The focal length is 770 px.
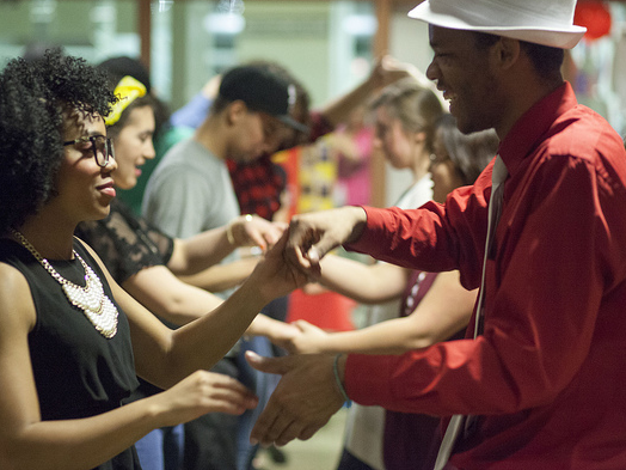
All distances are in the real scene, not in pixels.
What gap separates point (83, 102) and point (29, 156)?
7.7 inches

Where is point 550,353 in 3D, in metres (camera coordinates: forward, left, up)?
(1.28, -0.39, -0.19)

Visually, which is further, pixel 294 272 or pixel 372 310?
pixel 372 310

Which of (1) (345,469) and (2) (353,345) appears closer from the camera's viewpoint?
(2) (353,345)

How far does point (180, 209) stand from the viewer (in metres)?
3.04

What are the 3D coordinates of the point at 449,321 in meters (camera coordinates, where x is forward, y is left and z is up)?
(2.37, -0.42, -0.26)

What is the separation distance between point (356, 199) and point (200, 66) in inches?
61.5

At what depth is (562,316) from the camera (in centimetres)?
128

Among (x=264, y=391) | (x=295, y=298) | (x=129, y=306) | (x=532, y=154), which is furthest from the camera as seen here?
(x=295, y=298)

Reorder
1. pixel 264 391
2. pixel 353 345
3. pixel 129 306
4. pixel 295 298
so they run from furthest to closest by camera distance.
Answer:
pixel 295 298, pixel 264 391, pixel 353 345, pixel 129 306

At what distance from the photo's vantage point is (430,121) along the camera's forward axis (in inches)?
123

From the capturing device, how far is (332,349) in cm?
234

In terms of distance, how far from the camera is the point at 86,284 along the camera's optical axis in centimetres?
158

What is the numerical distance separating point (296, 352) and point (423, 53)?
3.90m

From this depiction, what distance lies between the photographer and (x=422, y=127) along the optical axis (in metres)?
3.10

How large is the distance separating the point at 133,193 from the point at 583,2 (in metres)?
3.76

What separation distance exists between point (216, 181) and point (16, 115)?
5.81ft

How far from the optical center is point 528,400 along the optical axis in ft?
4.25

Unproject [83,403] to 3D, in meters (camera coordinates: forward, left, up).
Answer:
(1.47, 0.44, -0.32)

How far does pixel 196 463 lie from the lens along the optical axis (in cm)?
300

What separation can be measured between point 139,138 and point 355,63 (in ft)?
11.4

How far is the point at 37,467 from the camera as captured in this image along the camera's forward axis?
1321 millimetres

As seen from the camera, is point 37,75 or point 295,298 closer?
point 37,75
